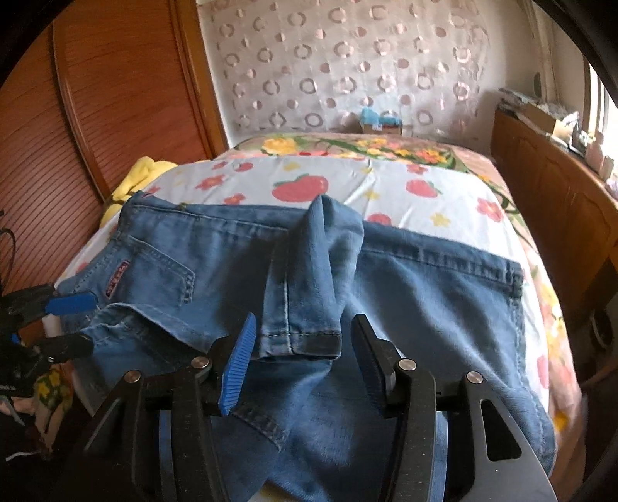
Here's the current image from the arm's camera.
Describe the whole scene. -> A robot's gripper with black jaws reaches toward a pair of blue jeans spread over a bed with a white, fruit-patterned sheet. Dark wooden furniture stands on both sides of the bed, with assorted items on top of the cabinet on the right. Behind the bed is a pale surface patterned with circles, and part of another robot arm shows at the left edge.
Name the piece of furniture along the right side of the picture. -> A wooden cabinet
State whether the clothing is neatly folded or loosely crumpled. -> Loosely crumpled
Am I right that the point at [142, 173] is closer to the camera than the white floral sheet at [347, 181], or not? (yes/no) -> No
